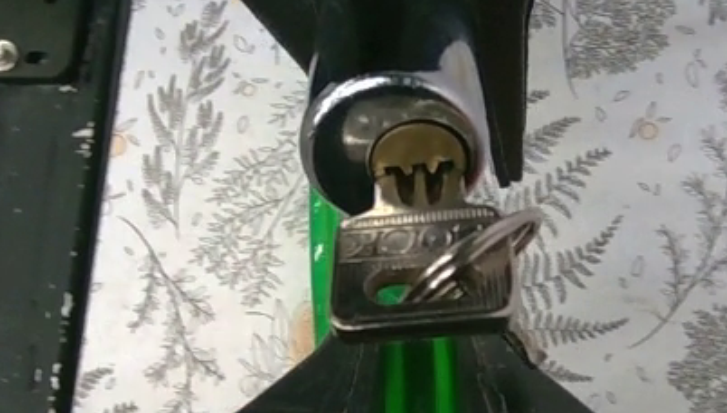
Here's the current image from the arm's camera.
Check if the point at 331,42 is closer to camera than the point at 577,9. Yes.
If I drew a straight line from the point at 259,240 to the point at 331,42, how long would it be? A rough figure will do. ~26 cm.
what depth is the point at 94,187 at
A rough figure will do. ~37 cm.
